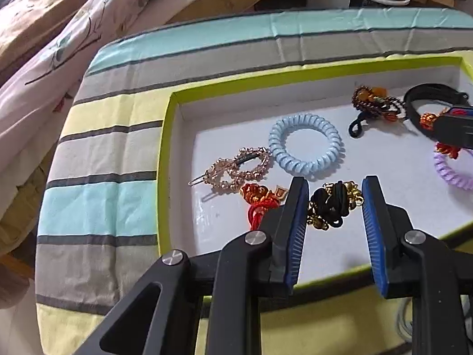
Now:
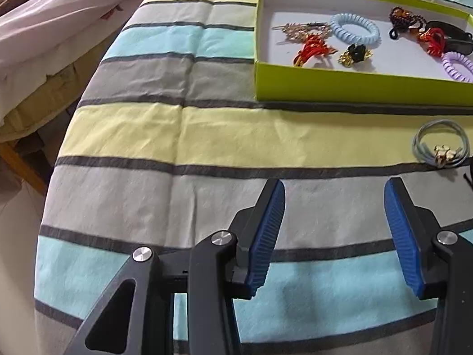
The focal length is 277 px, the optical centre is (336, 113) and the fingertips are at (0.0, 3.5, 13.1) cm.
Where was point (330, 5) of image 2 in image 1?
[269, 100]
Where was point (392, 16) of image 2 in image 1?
[356, 100]
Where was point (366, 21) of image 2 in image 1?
[319, 121]
